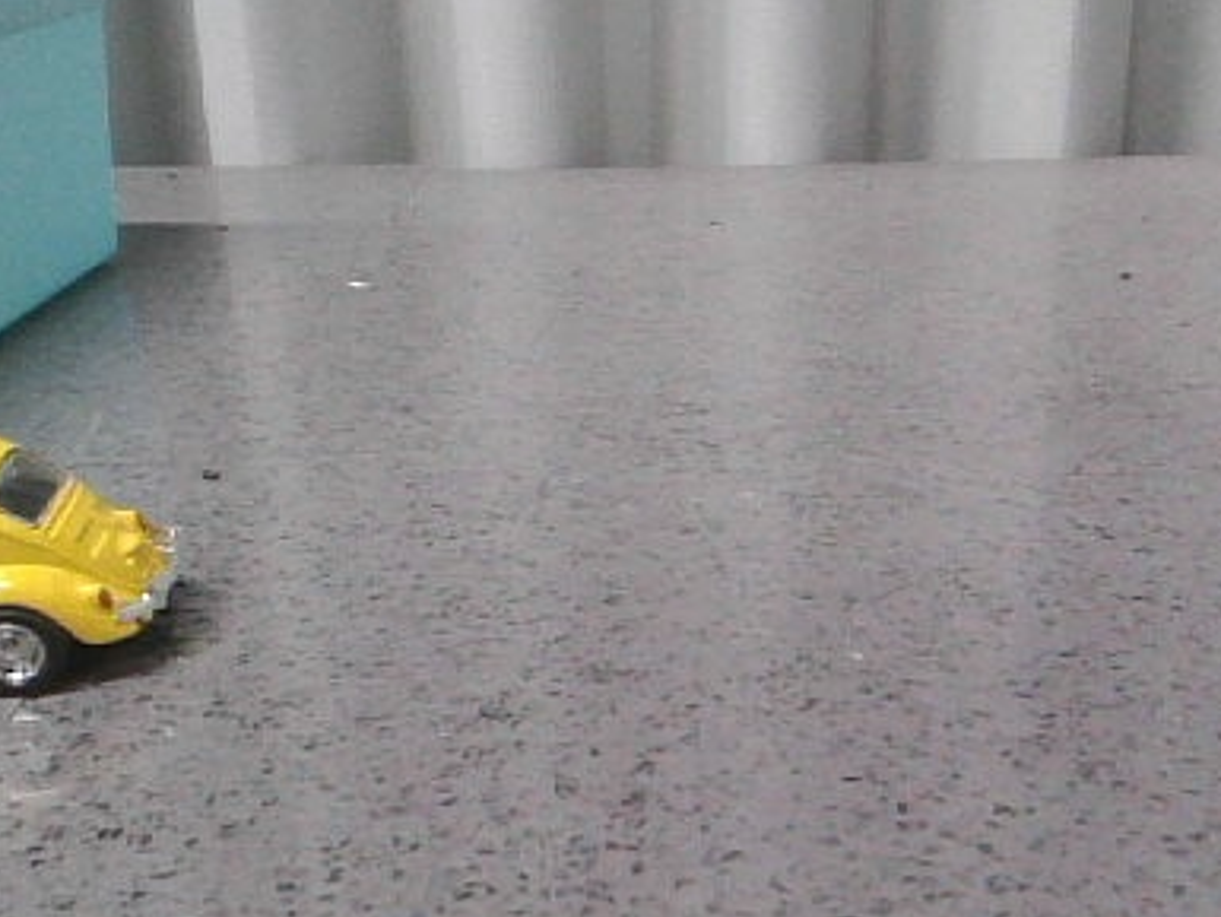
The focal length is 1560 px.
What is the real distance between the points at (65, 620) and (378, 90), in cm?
56.2
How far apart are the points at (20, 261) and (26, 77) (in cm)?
5.7
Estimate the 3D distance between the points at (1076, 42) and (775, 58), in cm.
13.6
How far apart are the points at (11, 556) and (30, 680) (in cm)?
2.2
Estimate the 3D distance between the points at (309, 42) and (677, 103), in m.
0.183
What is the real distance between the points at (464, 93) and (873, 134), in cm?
21.4
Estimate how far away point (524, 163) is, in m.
0.721
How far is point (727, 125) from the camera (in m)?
0.723
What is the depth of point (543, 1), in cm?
70.3
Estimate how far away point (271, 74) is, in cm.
71.9
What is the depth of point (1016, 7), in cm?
69.8
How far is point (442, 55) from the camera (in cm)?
74.4
